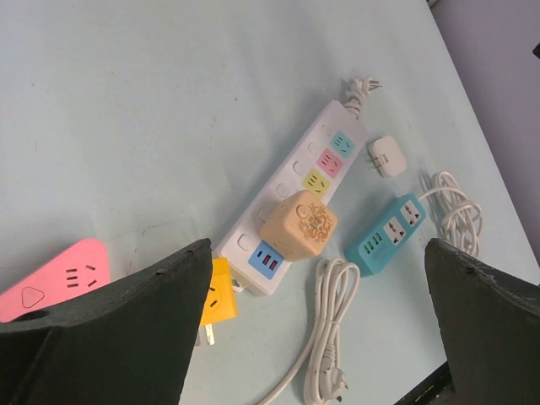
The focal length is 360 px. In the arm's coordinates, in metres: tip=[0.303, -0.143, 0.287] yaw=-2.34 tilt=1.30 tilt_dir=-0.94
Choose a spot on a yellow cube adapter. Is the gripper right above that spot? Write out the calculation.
Yellow cube adapter: pixel (220, 305)
Going straight down, the gripper lands at: (177, 308)
Gap right in the image: about 0.029 m
Gap up in the image: about -0.001 m
Image right, in the arm's axes = (cos(yaw), sin(yaw)) = (cos(-2.34), sin(-2.34)) = (-0.696, -0.718)
Image up, in the arm's axes = (-sin(yaw), cos(yaw)) = (0.718, -0.696)
Move = gap right * image right + gap up * image up = 0.029 * (-0.696, -0.718) + (-0.001) * (0.718, -0.696) = (-0.021, -0.020) m
Target = tip + move = (0.303, -0.143) + (-0.021, -0.020) = (0.282, -0.163) m
Distance to move = sqrt((-0.021)^2 + (-0.020)^2) = 0.029 m
Lined up (within 0.02 m)? 0.029 >= 0.02, so no
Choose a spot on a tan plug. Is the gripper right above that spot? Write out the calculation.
Tan plug: pixel (299, 225)
Going straight down, the gripper lands at: (177, 308)
Gap right in the image: about 0.095 m
Gap up in the image: about 0.081 m
Image right, in the arm's axes = (cos(yaw), sin(yaw)) = (cos(-2.34), sin(-2.34)) = (-0.696, -0.718)
Image up, in the arm's axes = (-sin(yaw), cos(yaw)) = (0.718, -0.696)
Move = gap right * image right + gap up * image up = 0.095 * (-0.696, -0.718) + 0.081 * (0.718, -0.696) = (-0.008, -0.125) m
Target = tip + move = (0.303, -0.143) + (-0.008, -0.125) = (0.295, -0.268) m
Distance to move = sqrt((-0.008)^2 + (-0.125)^2) = 0.125 m
Lined up (within 0.02 m)? 0.125 >= 0.02, so no
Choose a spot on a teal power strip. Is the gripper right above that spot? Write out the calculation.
Teal power strip: pixel (380, 242)
Going straight down, the gripper lands at: (177, 308)
Gap right in the image: about 0.256 m
Gap up in the image: about 0.101 m
Image right, in the arm's axes = (cos(yaw), sin(yaw)) = (cos(-2.34), sin(-2.34)) = (-0.696, -0.718)
Image up, in the arm's axes = (-sin(yaw), cos(yaw)) = (0.718, -0.696)
Move = gap right * image right + gap up * image up = 0.256 * (-0.696, -0.718) + 0.101 * (0.718, -0.696) = (-0.106, -0.254) m
Target = tip + move = (0.303, -0.143) + (-0.106, -0.254) = (0.197, -0.397) m
Distance to move = sqrt((-0.106)^2 + (-0.254)^2) = 0.275 m
Lined up (within 0.02 m)? 0.275 >= 0.02, so no
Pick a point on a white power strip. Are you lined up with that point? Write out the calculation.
White power strip: pixel (312, 170)
Going straight down, the gripper lands at: (177, 308)
Gap right in the image: about 0.143 m
Gap up in the image: about 0.182 m
Image right, in the arm's axes = (cos(yaw), sin(yaw)) = (cos(-2.34), sin(-2.34)) = (-0.696, -0.718)
Image up, in the arm's axes = (-sin(yaw), cos(yaw)) = (0.718, -0.696)
Move = gap right * image right + gap up * image up = 0.143 * (-0.696, -0.718) + 0.182 * (0.718, -0.696) = (0.031, -0.229) m
Target = tip + move = (0.303, -0.143) + (0.031, -0.229) = (0.334, -0.372) m
Distance to move = sqrt(0.031^2 + (-0.229)^2) = 0.231 m
Lined up (within 0.02 m)? 0.231 >= 0.02, so no
